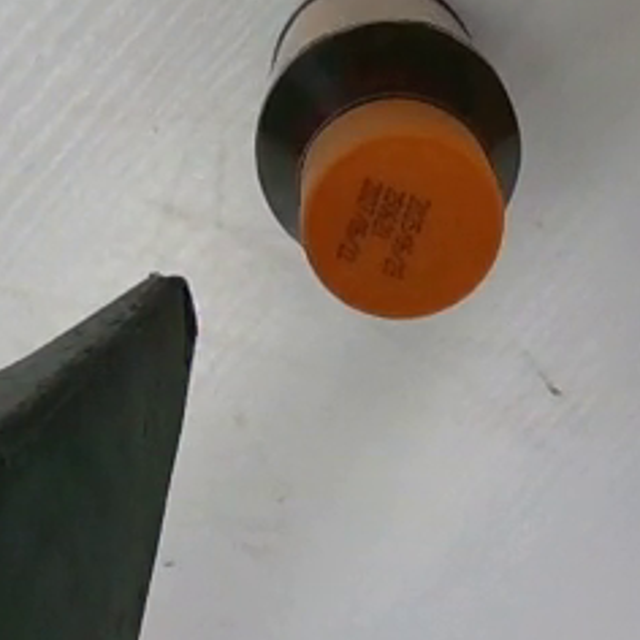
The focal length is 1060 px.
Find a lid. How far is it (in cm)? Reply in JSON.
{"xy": [397, 185], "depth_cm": 14.4}
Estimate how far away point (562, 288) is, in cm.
25.8
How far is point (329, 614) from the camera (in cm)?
28.2
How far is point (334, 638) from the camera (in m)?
0.285
